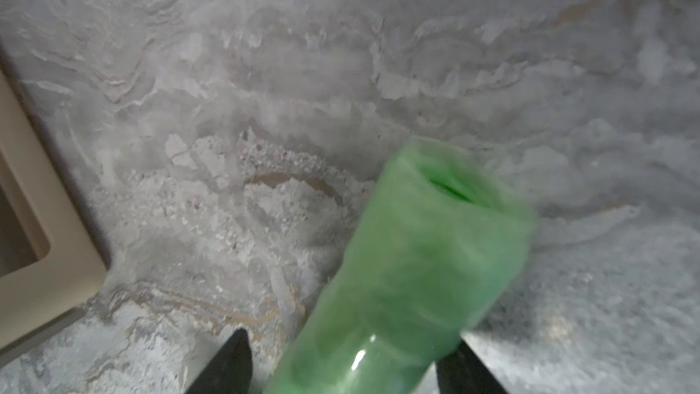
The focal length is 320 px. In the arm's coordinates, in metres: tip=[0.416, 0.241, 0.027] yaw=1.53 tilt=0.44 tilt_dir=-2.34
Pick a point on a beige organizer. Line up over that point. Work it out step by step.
Beige organizer: at (3, 262)
Going straight down, the gripper lands at: (348, 348)
Offset right in the image ≈ -0.128 m
Offset up in the image ≈ 0.012 m
Image right, in the arm's axes = (cos(yaw), sin(yaw)) = (cos(1.53), sin(1.53)) = (0.041, 0.999)
Image up, in the arm's axes = (-sin(yaw), cos(yaw)) = (-0.999, 0.041)
Move = offset right · image right + offset up · image up = -0.128 · (0.041, 0.999) + 0.012 · (-0.999, 0.041) = (-0.017, -0.127) m
Target = tip + move = (0.416, 0.241) + (-0.017, -0.127) = (0.399, 0.114) m
Distance to move = √((-0.017)² + (-0.127)²) = 0.128 m
Lined up before the move (within 0.02 m)? 0.128 ≥ 0.02, so no
